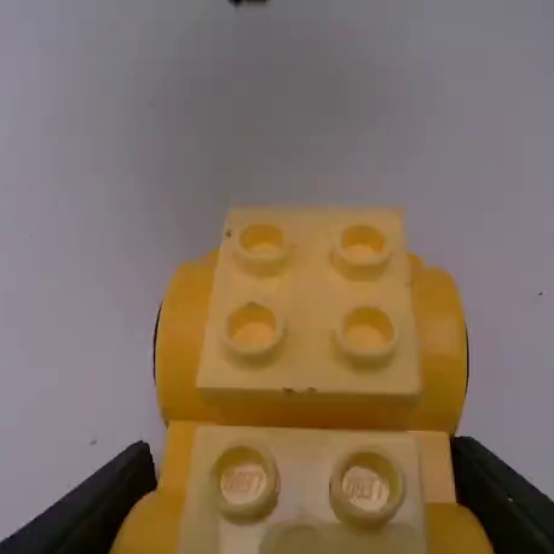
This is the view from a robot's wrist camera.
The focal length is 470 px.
the block at pixel (286, 502) camera depth - 5.9 cm
the block at pixel (286, 502) lateral position vs fingertips - 0.2 cm left
